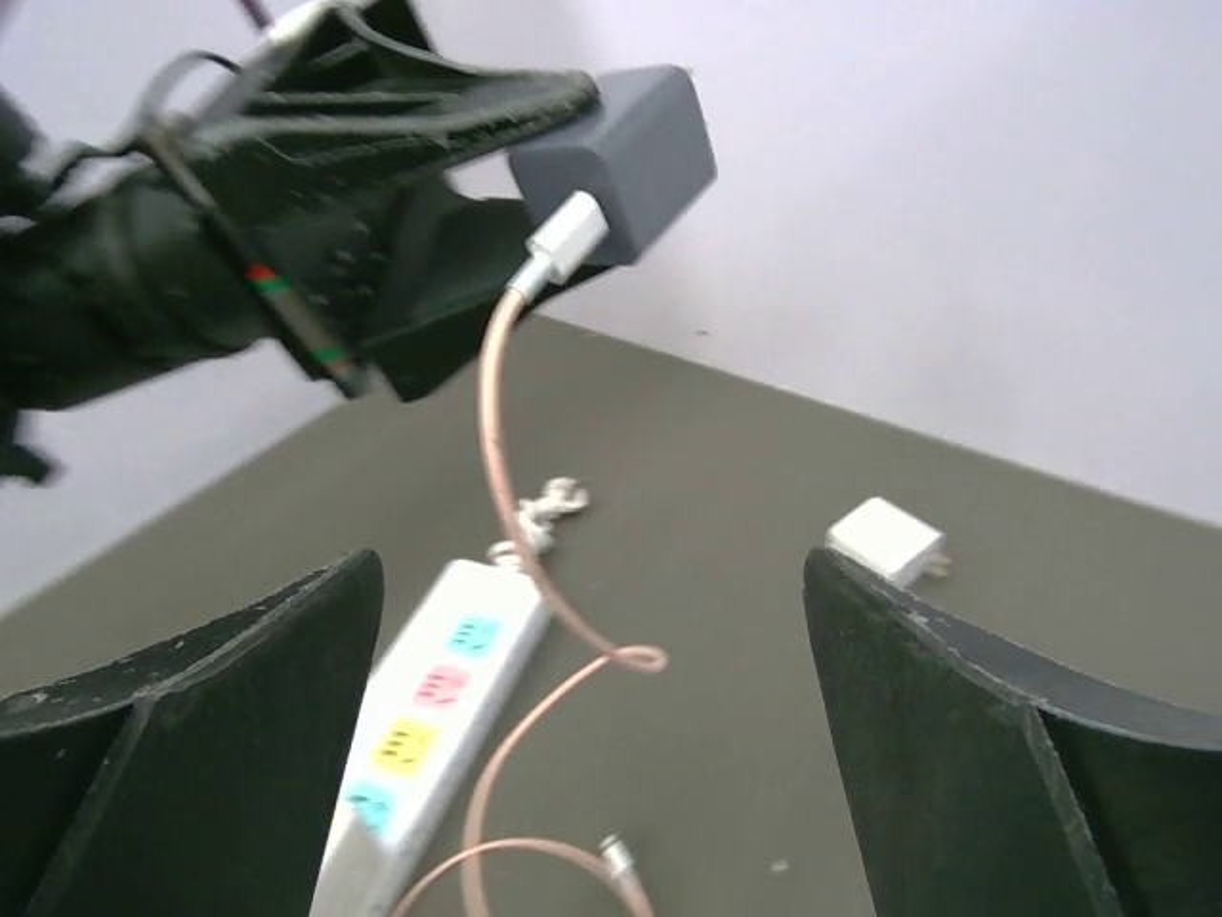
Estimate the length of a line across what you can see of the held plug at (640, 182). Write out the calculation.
Actual size ≈ 2.8 cm
Edge pixels: (586, 117), (674, 222)
Size in pixels = √((674 − 586)² + (222 − 117)²) = 137 px
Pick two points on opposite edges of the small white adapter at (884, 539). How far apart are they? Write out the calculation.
Actual size ≈ 8.2 cm
Edge pixels: (846, 516), (944, 574)
Size in pixels = √((944 − 846)² + (574 − 516)²) = 114 px
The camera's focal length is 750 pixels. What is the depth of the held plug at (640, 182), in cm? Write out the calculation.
Depth = focal length × actual size ÷ size in pixels = 750 × 2.8 ÷ 137 = 15.3 cm
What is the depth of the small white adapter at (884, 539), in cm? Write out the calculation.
Depth = focal length × actual size ÷ size in pixels = 750 × 8.2 ÷ 114 = 53.9 cm
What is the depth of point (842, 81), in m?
0.542
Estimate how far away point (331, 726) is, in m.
0.120
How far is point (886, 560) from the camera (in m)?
0.517
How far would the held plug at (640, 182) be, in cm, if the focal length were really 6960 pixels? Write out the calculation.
Depth = focal length × actual size ÷ size in pixels = 6960 × 2.8 ÷ 137 = 142.2 cm
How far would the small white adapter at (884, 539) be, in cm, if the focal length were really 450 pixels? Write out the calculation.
Depth = focal length × actual size ÷ size in pixels = 450 × 8.2 ÷ 114 = 32.4 cm
